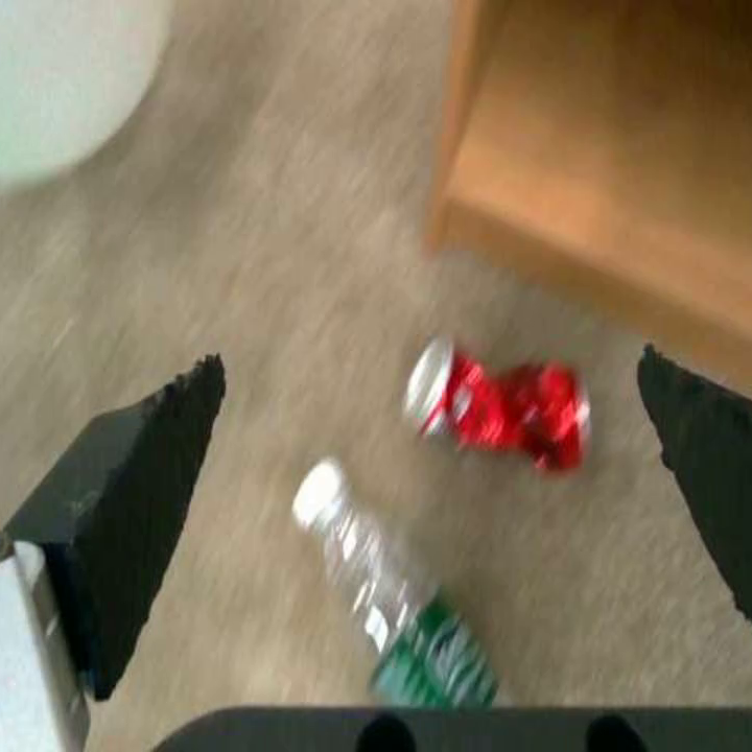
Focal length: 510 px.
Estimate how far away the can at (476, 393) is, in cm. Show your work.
Physical span ≈ 14.3 cm
Opposite edges: (411, 374), (589, 428)
Apparent span = √((589 − 411)² + (428 − 374)²) = 186 px
Depth = focal length × physical span ÷ apparent span = 510 × 14.3 ÷ 186 = 39.2 cm
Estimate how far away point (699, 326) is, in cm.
38.8
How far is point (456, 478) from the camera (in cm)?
38.8
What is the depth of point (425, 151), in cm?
46.1
